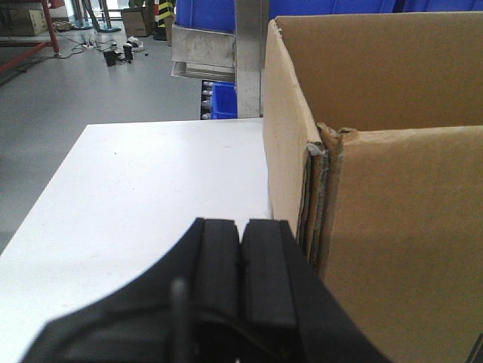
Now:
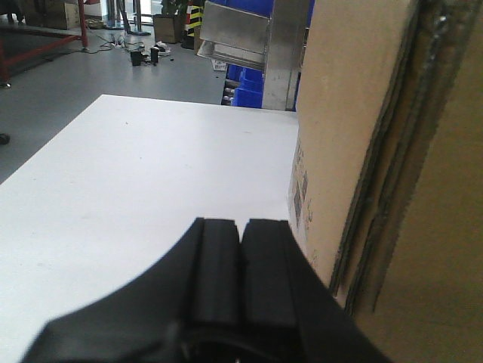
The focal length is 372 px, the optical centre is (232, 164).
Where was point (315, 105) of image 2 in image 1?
[272, 159]
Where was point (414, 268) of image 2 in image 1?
hidden
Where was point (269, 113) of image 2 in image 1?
[245, 123]
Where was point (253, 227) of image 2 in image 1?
on the gripper
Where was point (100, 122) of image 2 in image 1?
[91, 155]
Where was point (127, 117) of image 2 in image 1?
[115, 146]
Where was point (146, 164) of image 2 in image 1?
[140, 194]
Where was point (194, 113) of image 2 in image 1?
[176, 132]
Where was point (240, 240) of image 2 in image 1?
on the gripper
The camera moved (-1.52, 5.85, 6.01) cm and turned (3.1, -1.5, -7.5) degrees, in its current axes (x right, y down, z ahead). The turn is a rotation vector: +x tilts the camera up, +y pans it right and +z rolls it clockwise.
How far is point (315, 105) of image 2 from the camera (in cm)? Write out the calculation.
Same point in image 1: (272, 159)
Lens distortion: small
Corrected for the turn = (272, 159) rotated by (-3.1, 1.5, 7.5) degrees = (281, 185)
Parallax in y = 185 − 105 = 80 px
Pixels from centre = 185 − 164 = 21 px
Depth = (focal length × move down − pixels from centre × move ahead) ÷ parallax = (372 × 5.85 − 21 × 6.01) ÷ 80 = (2176.2 − 126.21) ÷ 80 = 2049.99 ÷ 80 = 25.6 cm
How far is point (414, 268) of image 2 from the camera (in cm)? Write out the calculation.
Same point in image 1: hidden, so can't triangulate
Depth ≈ 13.1 cm
